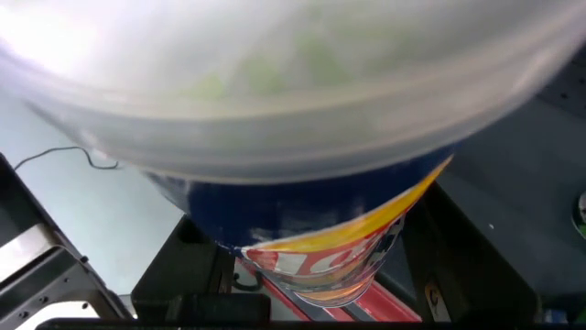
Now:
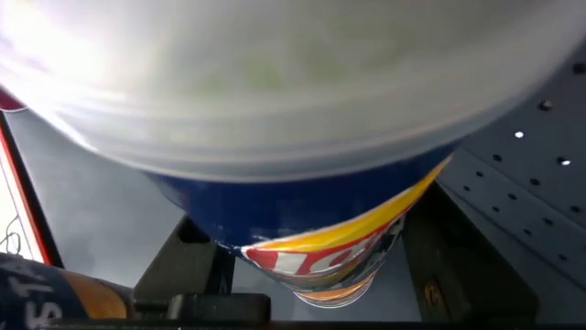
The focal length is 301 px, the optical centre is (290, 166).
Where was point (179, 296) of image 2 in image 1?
on the gripper
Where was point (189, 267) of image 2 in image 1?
on the gripper
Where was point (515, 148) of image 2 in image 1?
out of view
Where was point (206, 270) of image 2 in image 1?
on the gripper
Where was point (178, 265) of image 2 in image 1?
on the gripper
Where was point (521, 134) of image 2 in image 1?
out of view
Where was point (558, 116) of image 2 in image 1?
out of view
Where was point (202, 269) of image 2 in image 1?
on the gripper
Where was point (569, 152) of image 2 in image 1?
out of view
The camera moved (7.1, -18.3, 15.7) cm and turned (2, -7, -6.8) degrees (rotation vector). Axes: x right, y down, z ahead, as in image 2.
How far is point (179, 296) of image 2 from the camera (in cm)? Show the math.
Match in image 1: it moves with the camera, so can't triangulate
Estimated depth: about 6.8 cm
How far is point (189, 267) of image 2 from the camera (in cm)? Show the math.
Match in image 1: it moves with the camera, so can't triangulate
Estimated depth: about 7.6 cm
